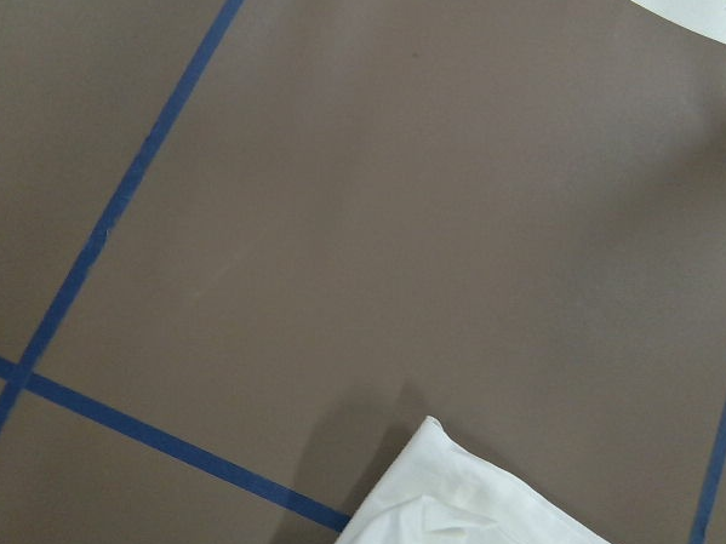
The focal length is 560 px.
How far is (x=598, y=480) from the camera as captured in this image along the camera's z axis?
0.34m

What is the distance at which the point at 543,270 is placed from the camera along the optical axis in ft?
1.18

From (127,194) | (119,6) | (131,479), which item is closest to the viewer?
(131,479)

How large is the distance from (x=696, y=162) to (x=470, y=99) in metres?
0.16

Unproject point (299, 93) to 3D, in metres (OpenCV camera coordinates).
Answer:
(-0.040, -0.114, 0.361)

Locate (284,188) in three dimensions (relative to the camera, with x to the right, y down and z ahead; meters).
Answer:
(-0.049, -0.051, 0.347)

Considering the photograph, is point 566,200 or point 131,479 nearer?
point 131,479

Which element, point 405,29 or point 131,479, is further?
point 405,29

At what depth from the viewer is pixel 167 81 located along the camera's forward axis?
0.35 meters

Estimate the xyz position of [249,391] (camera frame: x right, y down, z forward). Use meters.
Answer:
(-0.065, 0.069, 0.321)

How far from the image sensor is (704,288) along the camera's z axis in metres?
0.37

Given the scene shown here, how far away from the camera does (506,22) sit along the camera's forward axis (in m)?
0.39

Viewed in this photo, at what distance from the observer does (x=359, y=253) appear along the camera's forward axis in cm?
34.6

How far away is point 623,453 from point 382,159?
0.769 ft

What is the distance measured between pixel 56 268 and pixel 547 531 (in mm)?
319

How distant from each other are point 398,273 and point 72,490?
8.59 inches

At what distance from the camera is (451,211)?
0.36m

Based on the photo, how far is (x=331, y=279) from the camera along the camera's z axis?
340 mm

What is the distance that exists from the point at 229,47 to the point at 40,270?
0.18 metres

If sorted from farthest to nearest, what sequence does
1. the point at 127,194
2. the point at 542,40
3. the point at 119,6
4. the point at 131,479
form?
the point at 542,40 → the point at 119,6 → the point at 127,194 → the point at 131,479

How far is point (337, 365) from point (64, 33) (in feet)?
0.87

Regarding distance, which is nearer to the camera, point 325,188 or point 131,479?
point 131,479

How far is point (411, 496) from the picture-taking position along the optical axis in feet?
1.03
